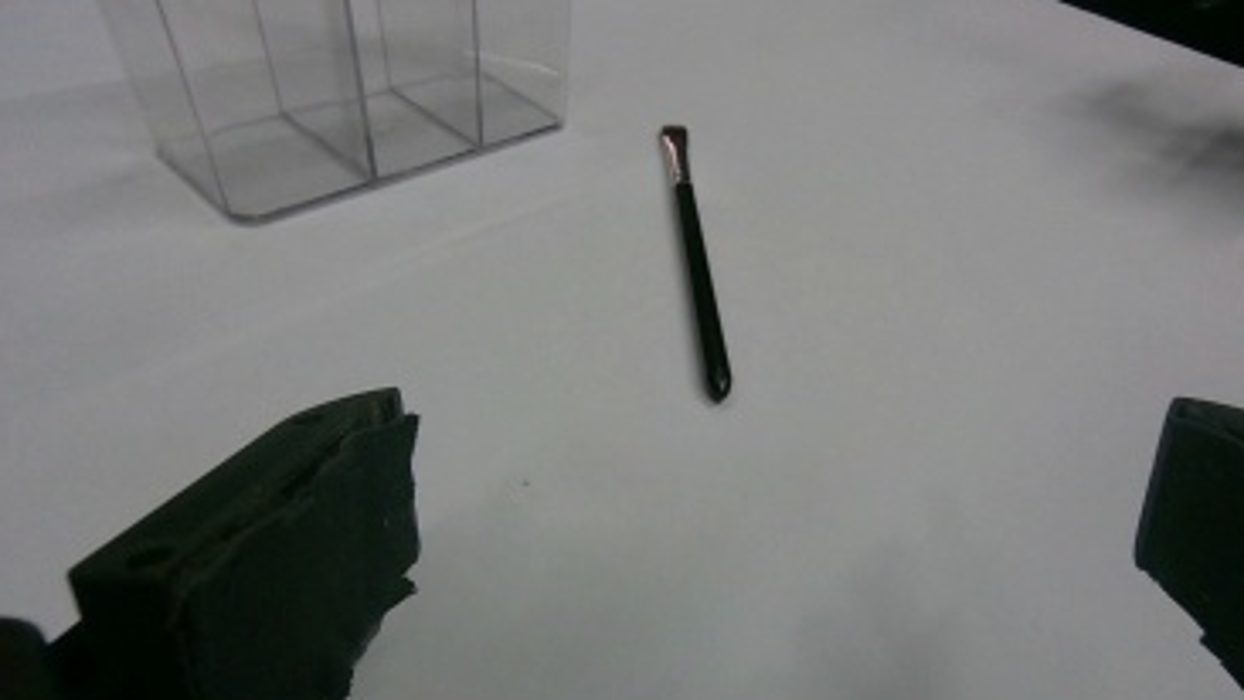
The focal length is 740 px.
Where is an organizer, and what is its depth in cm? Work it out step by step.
Pixel: (317, 90)
Edge pixels: (141, 103), (562, 103)
Span in the image = 562 - 141 = 421 px
Real span ≈ 13.1 cm
Depth = focal length · real span / span in the image = 740 · 13.1 / 421 = 23.0 cm
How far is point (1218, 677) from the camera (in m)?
0.162
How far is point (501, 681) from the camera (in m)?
0.136
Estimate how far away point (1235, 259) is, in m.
0.306
